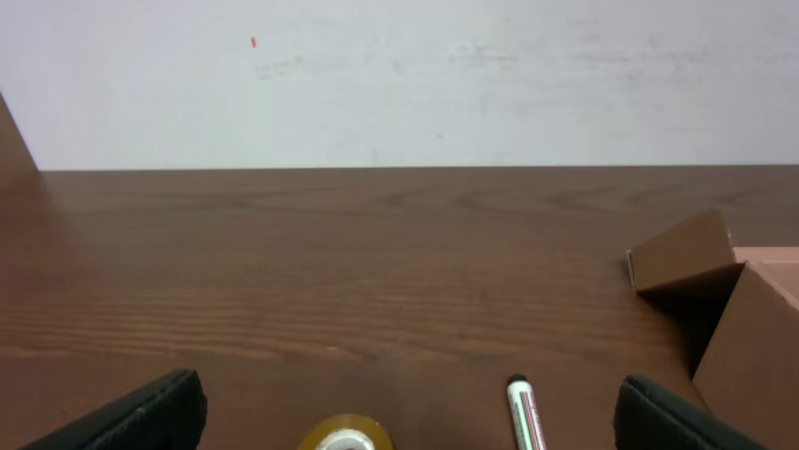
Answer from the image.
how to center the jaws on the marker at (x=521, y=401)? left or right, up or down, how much 2.8 in to the right, then 5.3 in down
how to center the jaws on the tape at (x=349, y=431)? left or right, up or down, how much 1.3 in to the left, then 5.4 in down
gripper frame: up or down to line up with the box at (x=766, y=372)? down
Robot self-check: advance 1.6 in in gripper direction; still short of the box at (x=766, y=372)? yep
